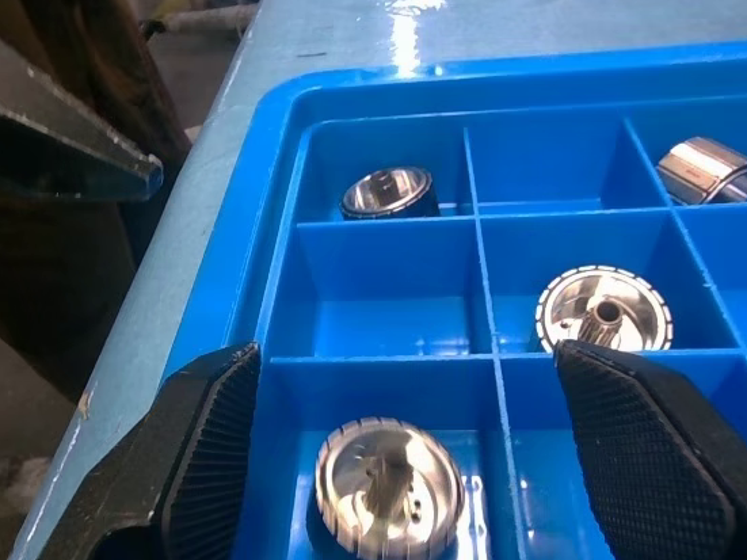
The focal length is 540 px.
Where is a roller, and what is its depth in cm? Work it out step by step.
Pixel: (384, 484)
Edge pixels: (318, 457), (456, 528)
Size in pixels = √((456 - 318)² + (528 - 457)²) = 155 px
Physical size ≈ 3.6 cm
Depth = focal length × physical size / size in pixels = 540 × 3.6 / 155 = 12.5 cm
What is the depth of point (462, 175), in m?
0.19
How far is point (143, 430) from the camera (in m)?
0.07
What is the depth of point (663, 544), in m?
0.07
